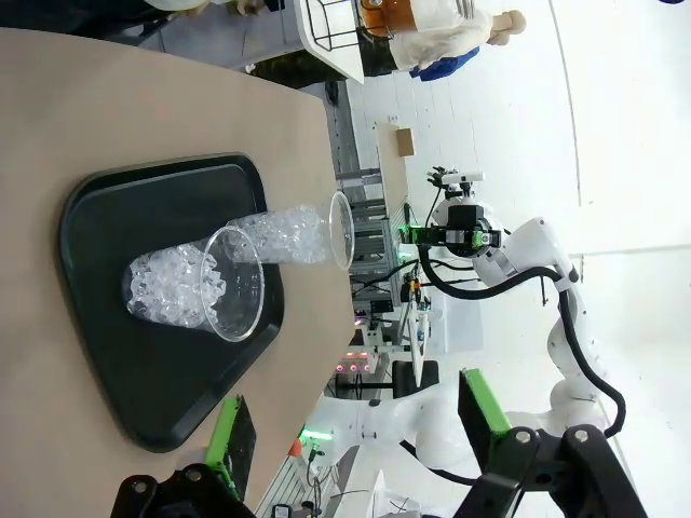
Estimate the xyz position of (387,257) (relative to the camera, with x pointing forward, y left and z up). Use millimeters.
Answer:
(2499, -215, 142)

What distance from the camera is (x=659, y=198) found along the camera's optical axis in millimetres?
3270

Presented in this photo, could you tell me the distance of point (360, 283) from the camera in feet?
9.427

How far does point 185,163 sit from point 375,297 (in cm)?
242.5

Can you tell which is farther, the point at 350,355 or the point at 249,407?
the point at 350,355

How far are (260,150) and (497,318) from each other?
425.2cm

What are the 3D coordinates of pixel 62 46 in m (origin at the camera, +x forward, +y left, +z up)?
(0.213, 0.241, 0.192)

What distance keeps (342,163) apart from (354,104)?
2.431ft

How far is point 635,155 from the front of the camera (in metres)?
3.232

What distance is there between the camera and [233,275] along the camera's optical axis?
342 mm

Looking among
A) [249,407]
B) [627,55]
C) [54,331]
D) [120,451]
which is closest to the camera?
[54,331]

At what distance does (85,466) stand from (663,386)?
4382 mm

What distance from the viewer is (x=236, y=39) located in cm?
190.9

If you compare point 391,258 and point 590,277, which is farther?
point 590,277

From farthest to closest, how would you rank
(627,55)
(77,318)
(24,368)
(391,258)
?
(627,55)
(391,258)
(77,318)
(24,368)

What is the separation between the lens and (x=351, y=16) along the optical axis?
3.445 ft

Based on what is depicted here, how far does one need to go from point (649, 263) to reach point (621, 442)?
216.3 centimetres

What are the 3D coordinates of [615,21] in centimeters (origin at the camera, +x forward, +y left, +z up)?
(275.0, -276.2, 272.2)

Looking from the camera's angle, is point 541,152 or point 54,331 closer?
point 54,331

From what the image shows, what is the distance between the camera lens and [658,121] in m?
2.985

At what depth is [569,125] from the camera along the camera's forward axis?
341.1 cm

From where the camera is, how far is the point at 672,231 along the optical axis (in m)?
3.322

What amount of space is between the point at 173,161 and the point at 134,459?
0.294 m
